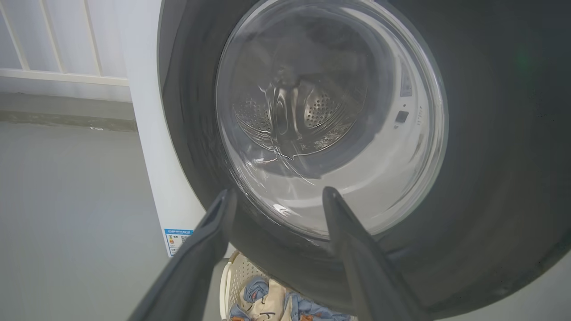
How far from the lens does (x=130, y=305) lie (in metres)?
0.472

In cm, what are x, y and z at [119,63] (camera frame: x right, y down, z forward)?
(-74.7, -41.1, 97.9)

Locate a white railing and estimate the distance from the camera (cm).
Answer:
[53,76], 97.5 cm

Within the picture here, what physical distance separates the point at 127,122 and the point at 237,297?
97.6cm

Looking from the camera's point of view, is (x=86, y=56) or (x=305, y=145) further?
(x=86, y=56)

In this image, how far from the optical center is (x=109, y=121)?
1029 millimetres

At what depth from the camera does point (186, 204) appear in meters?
0.479

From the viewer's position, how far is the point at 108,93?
1098 millimetres

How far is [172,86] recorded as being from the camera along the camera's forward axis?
32.0 cm

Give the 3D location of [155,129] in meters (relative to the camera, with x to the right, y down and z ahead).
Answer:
(-0.225, -0.042, 0.384)

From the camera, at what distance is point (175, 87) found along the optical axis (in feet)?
1.053

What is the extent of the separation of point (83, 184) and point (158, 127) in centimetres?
62.7

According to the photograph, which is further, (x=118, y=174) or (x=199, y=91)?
(x=118, y=174)

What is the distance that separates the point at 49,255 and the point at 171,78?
612mm

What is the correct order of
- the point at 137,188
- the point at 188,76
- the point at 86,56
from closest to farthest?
the point at 188,76
the point at 137,188
the point at 86,56

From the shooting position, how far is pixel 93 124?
1001 mm

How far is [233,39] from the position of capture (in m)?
0.338

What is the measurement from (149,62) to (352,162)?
1.365ft
